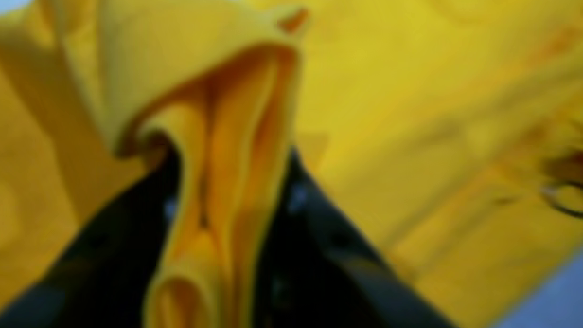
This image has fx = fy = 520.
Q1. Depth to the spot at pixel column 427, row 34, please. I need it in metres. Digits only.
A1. 0.23

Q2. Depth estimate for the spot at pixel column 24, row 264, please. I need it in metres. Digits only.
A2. 0.15

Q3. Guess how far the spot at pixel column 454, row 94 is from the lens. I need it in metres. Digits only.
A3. 0.22

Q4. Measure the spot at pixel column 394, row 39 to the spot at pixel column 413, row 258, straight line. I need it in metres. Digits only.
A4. 0.09

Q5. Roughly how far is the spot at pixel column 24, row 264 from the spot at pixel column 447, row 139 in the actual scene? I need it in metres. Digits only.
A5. 0.16

